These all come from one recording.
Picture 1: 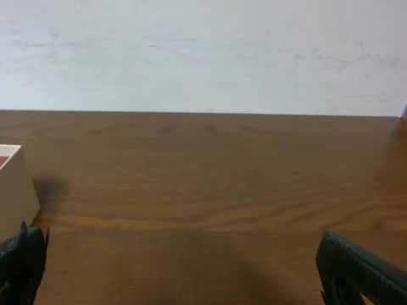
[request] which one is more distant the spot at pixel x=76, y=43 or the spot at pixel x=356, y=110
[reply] The spot at pixel x=356, y=110.
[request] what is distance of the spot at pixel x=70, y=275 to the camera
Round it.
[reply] 26 centimetres.
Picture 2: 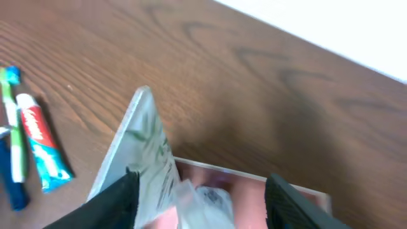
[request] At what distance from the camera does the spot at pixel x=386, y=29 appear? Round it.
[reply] 32 centimetres.
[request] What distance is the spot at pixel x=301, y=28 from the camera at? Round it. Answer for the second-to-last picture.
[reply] 56 centimetres.
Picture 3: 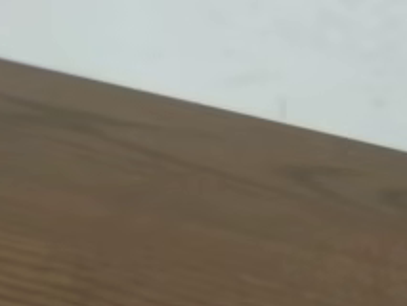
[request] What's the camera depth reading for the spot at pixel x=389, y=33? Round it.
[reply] 56 centimetres.
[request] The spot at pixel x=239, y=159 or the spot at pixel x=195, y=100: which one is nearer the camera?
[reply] The spot at pixel x=239, y=159.
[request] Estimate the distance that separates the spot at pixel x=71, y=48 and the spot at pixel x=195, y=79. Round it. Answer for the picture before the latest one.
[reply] 22 centimetres.
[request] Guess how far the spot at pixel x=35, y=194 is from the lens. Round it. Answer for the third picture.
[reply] 46 centimetres.
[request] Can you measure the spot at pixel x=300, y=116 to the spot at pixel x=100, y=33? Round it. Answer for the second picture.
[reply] 38 centimetres.
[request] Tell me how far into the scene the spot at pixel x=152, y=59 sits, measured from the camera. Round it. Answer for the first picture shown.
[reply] 55 centimetres.
